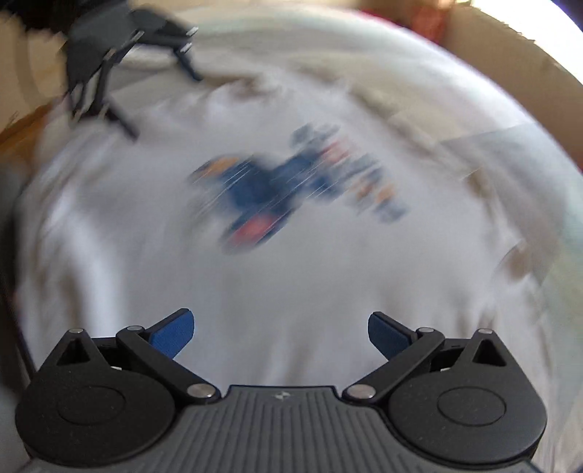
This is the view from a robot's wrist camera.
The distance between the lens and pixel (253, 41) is 472 mm.
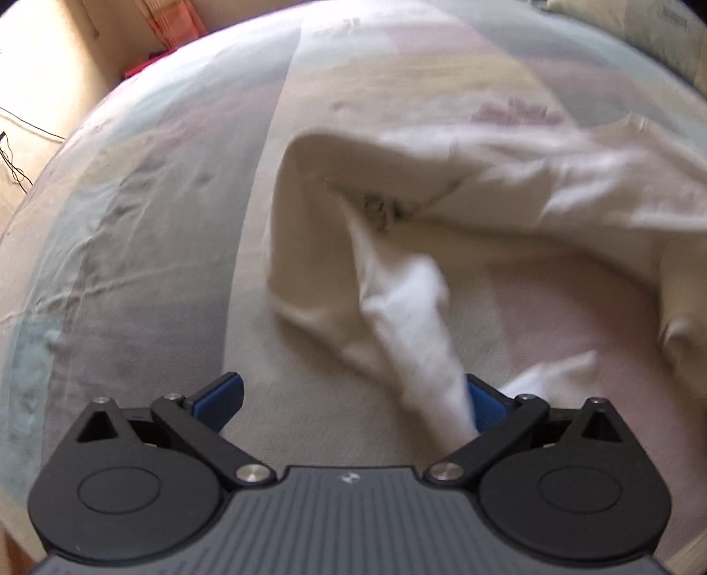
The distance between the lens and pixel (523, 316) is 177 mm.
